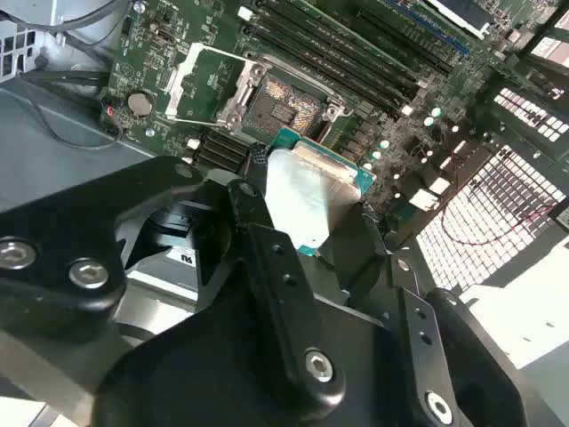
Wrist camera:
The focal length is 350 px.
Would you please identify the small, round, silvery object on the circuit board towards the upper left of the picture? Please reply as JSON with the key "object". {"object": "coin cell battery"}
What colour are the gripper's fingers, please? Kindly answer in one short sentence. The gripper's fingers are black.
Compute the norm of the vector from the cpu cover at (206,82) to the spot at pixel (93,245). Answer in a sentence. The spot at pixel (93,245) lies at a distance from the cpu cover at (206,82) of about 0.257 meters.
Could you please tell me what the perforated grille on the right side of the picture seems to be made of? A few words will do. Metal, by the look of it
